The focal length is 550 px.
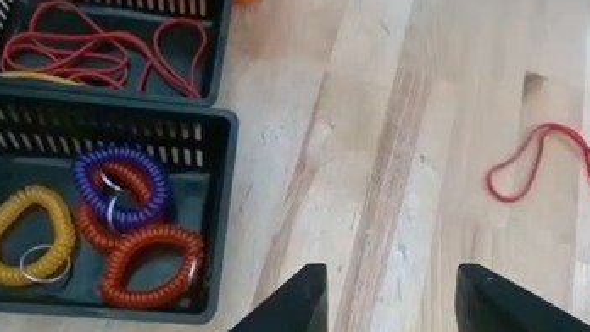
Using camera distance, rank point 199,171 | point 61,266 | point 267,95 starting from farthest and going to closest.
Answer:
point 267,95
point 199,171
point 61,266

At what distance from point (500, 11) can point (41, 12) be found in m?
0.329

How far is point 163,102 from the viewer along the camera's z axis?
0.295 meters

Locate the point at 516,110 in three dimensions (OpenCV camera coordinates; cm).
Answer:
(15.8, -3.9, 38.1)

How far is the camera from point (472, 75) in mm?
390

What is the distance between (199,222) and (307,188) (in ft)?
0.224

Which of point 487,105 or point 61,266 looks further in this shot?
point 487,105

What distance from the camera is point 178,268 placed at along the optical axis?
302mm

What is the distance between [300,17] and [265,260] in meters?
0.180

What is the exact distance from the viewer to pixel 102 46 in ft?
1.217

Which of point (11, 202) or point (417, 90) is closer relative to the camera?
point (11, 202)

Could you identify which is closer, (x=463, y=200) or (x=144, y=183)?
(x=144, y=183)

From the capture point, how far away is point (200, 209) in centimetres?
32.5

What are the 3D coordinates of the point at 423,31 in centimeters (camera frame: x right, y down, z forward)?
(9.5, -9.9, 40.3)

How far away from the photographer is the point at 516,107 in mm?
382

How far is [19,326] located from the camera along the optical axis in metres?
0.292

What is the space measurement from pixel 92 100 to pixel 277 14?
0.520 ft

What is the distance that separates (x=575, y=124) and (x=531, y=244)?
10.5cm

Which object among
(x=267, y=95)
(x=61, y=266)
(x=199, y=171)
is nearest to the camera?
(x=61, y=266)

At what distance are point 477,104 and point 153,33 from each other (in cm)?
22.7

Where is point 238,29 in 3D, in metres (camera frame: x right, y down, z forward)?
(-0.038, -0.094, 0.389)

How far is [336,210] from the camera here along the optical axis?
0.336 meters

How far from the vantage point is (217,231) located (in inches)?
10.62
